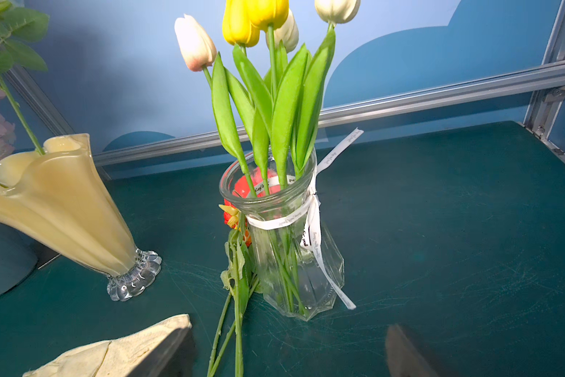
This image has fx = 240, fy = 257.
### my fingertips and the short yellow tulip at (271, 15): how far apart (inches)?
Around 8.6 inches

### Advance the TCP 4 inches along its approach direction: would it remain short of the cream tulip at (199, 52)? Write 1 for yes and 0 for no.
1

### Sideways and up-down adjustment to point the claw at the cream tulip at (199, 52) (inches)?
Left by 3.5 inches, up by 4.2 inches

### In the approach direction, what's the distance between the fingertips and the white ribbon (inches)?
Around 6.1 inches

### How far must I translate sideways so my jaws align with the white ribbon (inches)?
Right by 0.9 inches

